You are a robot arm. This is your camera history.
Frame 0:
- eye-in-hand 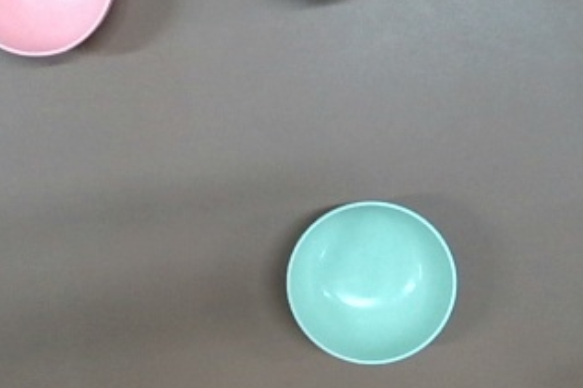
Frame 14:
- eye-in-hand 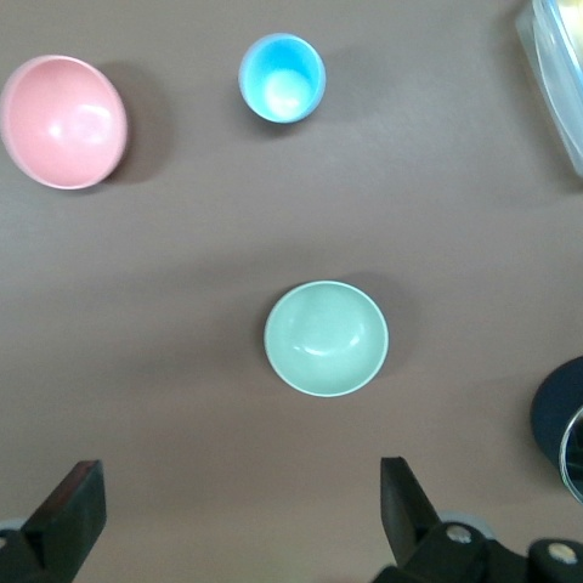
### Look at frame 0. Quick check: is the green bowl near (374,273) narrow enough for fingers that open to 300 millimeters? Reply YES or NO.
YES

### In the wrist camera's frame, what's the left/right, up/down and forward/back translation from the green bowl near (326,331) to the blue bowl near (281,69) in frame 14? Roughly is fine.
Left: 57 millimeters, up: 283 millimeters and back: 71 millimeters

